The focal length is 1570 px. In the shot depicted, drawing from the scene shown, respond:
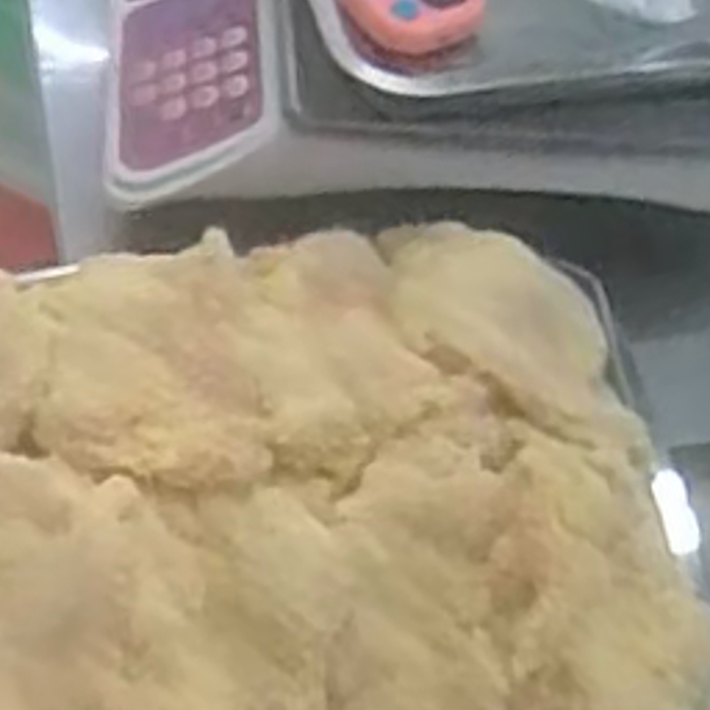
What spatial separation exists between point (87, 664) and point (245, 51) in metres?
0.352

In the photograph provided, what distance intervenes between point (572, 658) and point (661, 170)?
28.4 centimetres

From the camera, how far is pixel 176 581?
1.862 ft

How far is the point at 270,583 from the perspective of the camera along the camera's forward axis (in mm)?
562

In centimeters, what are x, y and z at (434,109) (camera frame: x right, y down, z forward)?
(3.6, -11.3, 72.9)

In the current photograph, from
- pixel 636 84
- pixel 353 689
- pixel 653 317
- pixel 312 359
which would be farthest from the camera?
pixel 653 317

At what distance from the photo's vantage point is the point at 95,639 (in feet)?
1.761

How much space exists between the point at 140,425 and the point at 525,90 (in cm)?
25.7

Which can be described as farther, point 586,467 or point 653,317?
point 653,317

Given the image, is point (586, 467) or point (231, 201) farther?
point (231, 201)

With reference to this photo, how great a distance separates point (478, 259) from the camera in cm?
67.7

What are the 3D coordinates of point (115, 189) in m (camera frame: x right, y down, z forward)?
(-0.117, -0.080, 0.757)

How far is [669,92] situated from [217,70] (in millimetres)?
217

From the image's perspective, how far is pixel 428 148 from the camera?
0.747m

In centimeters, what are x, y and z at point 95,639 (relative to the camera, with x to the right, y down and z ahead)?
(-8.9, 9.8, 53.7)

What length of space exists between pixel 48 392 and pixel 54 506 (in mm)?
55

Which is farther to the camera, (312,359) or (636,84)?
(636,84)

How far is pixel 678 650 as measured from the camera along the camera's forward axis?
0.583 m

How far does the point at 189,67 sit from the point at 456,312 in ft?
0.745

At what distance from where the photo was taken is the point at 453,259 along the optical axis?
675 mm

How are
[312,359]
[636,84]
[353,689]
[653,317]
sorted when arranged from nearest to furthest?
[353,689] → [312,359] → [636,84] → [653,317]

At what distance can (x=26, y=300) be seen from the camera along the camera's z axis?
2.032 ft

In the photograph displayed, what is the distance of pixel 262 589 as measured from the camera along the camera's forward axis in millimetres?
562
